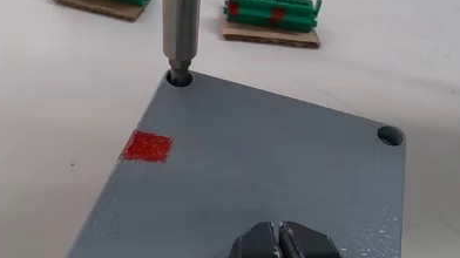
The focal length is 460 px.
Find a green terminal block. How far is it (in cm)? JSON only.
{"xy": [247, 7], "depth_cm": 23.2}
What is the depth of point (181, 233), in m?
0.103
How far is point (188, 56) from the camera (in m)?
0.127
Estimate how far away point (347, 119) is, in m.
0.133
